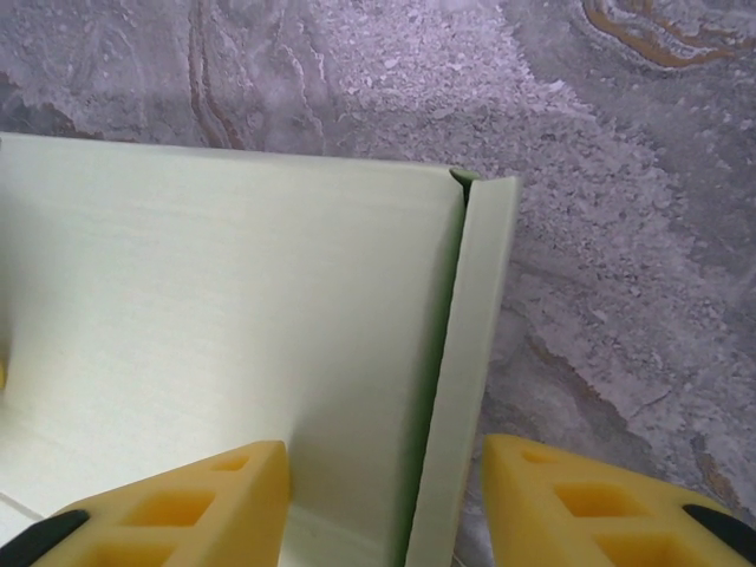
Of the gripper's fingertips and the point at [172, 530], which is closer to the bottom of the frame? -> The point at [172, 530]
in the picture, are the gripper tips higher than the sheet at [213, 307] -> No
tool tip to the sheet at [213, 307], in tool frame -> Left by 37 mm, up by 24 mm, forward by 20 mm
